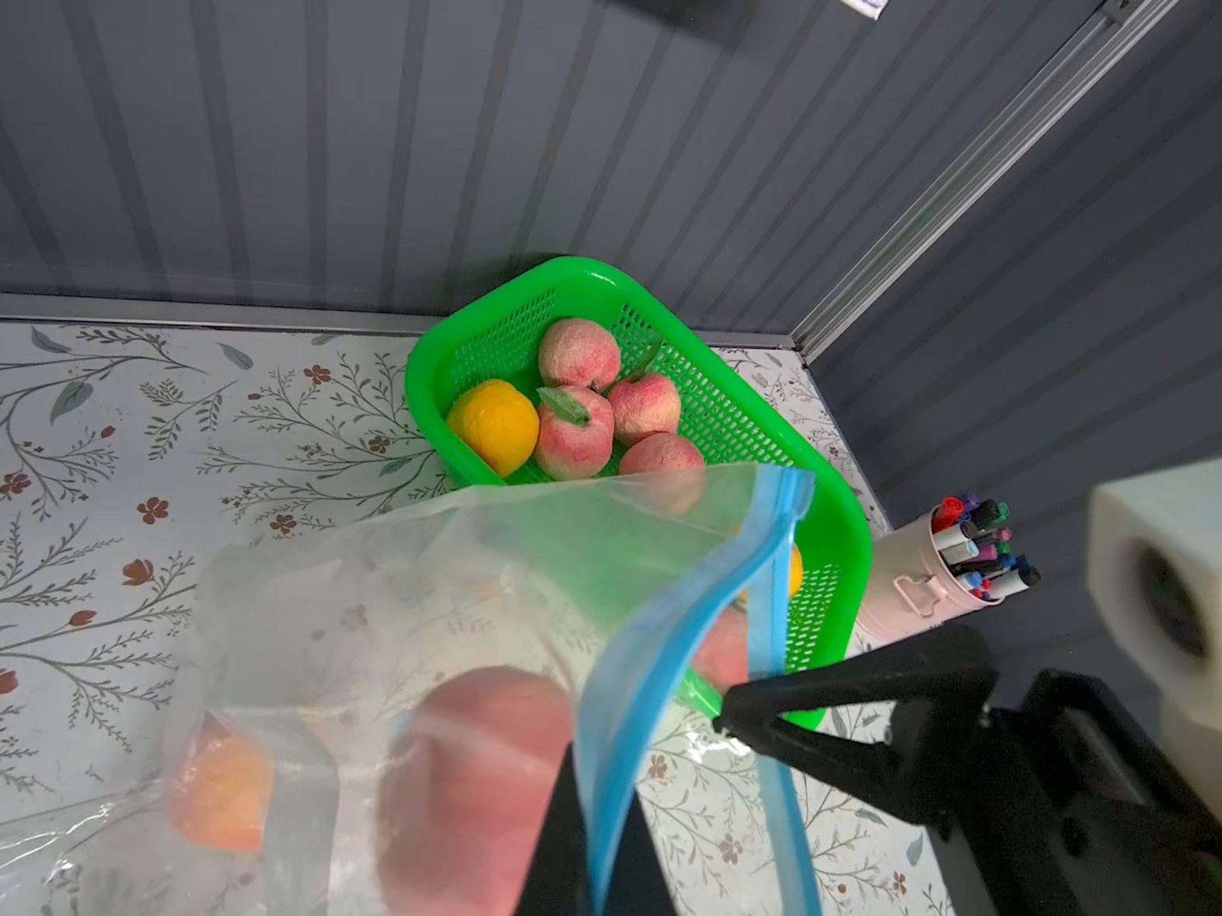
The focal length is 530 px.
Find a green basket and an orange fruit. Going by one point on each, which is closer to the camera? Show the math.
Green basket: pixel (433, 381), depth ≈ 36.7 cm
Orange fruit: pixel (220, 797), depth ≈ 26.1 cm
Depths: 26.1 < 36.7
Closer: orange fruit
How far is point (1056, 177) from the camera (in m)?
0.542
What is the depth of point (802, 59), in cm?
42.9
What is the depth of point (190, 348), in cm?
39.9
